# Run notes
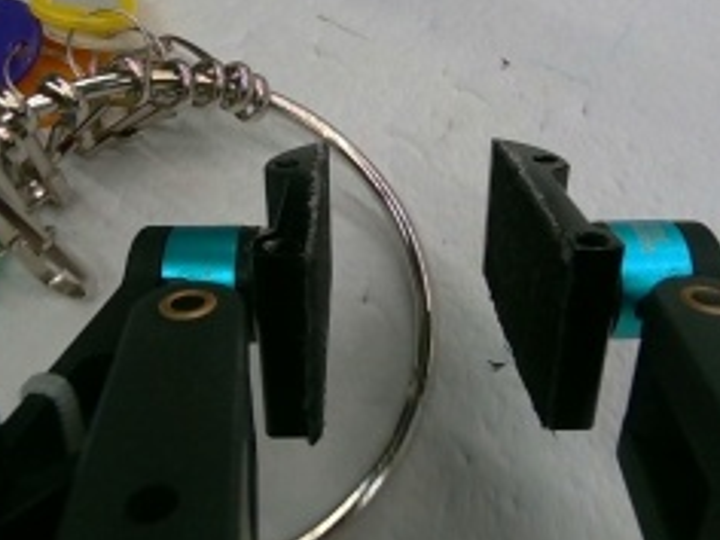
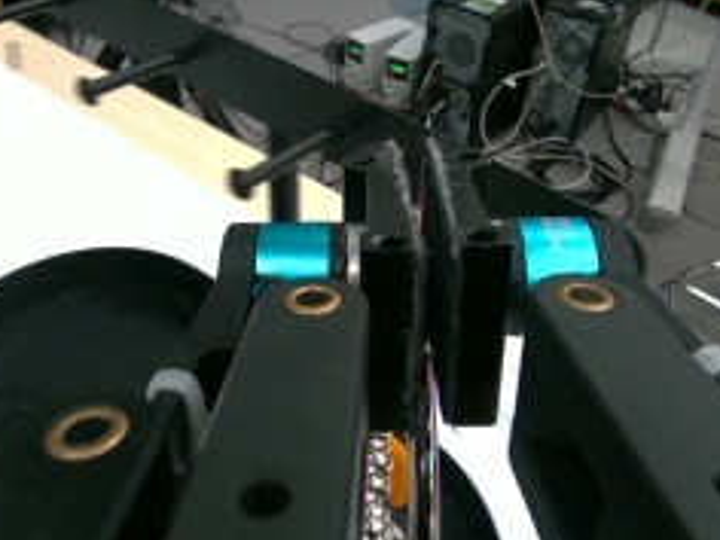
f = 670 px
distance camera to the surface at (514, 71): 158.6 cm.
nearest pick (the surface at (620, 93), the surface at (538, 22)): The surface at (538, 22).
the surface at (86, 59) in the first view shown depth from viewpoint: 13.7 cm.
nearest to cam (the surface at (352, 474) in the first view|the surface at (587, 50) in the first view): The surface at (352, 474) in the first view.
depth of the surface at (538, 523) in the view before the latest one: 10.4 cm.
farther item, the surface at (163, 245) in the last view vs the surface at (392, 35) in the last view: The surface at (392, 35) in the last view.
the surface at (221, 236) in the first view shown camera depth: 8.5 cm.
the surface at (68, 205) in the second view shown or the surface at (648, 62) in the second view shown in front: The surface at (68, 205) in the second view shown.
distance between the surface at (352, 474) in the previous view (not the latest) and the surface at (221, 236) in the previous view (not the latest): 4.7 cm.
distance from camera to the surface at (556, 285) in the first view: 7.7 cm.
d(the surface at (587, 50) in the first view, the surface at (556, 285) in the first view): 9.4 cm.
